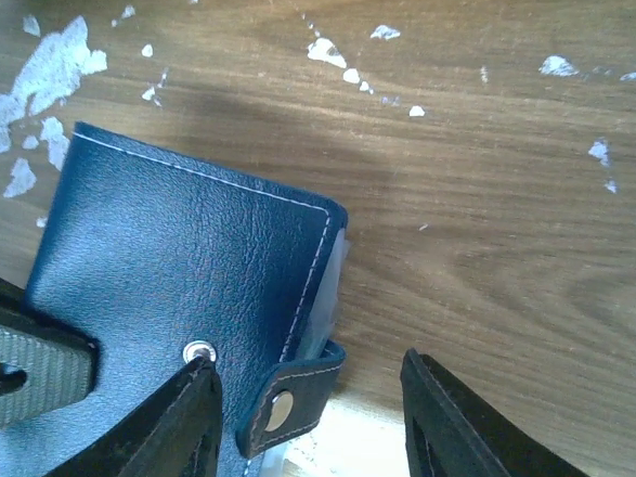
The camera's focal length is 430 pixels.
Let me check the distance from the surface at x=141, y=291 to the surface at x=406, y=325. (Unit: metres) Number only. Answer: 0.075
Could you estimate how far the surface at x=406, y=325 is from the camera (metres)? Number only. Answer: 0.126
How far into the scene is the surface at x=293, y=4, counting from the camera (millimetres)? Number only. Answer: 137
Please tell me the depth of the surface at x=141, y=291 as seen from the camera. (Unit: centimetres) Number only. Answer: 10.9
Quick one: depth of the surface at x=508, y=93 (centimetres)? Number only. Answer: 11.9
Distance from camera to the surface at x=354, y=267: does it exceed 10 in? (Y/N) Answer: N
